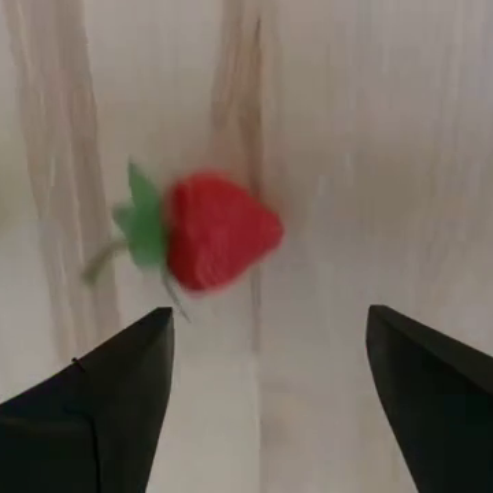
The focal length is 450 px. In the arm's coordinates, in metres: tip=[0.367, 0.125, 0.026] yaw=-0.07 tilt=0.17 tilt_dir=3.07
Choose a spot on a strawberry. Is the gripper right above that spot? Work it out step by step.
Strawberry: pixel (211, 233)
Going straight down, the gripper lands at: (277, 274)
Gap right in the image ≈ -0.015 m
Gap up in the image ≈ 0.020 m
Image right, in the arm's axes = (cos(yaw), sin(yaw)) = (cos(-0.07), sin(-0.07)) = (0.998, -0.070)
Image up, in the arm's axes = (-sin(yaw), cos(yaw)) = (0.070, 0.998)
Move = gap right × image right + gap up × image up = -0.015 × (0.998, -0.070) + 0.020 × (0.070, 0.998) = (-0.014, 0.021) m
Goal = tip + move = (0.367, 0.125) + (-0.014, 0.021) = (0.353, 0.146) m
Distance to move = √((-0.014)² + 0.021²) = 0.025 m
Lined up (within 0.02 m)? 0.025 ≥ 0.02, so no
